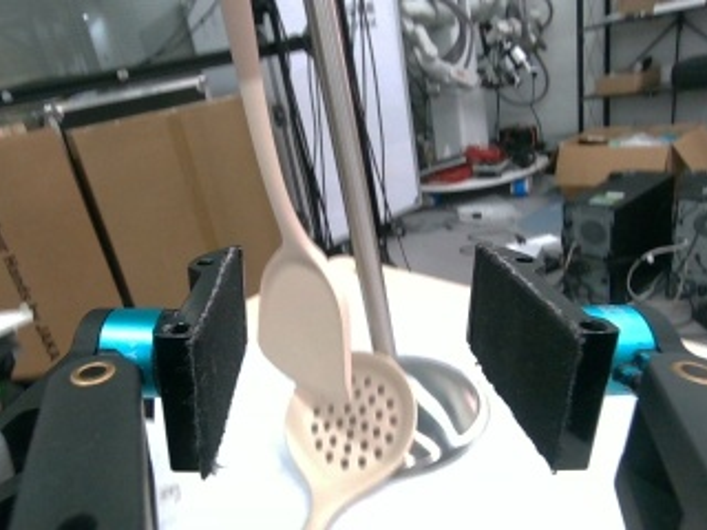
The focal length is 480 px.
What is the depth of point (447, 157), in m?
3.026
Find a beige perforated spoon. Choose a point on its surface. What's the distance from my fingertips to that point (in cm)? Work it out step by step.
Where the fingertips would meet: at (348, 291), depth ≈ 11.2 cm
Beige perforated spoon: at (350, 436), depth ≈ 35.6 cm
Forward = object depth - fingertip depth = 35.6 - 11.2 = 24.4 cm
Right of the fingertips ≈ 2.1 cm
Down from the fingertips ≈ 12.2 cm
Distance = √(forward² + right² + down²) = √(24.4² + 2.1² + 12.2²) = 27.4 cm
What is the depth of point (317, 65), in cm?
30.5
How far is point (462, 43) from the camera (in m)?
2.711
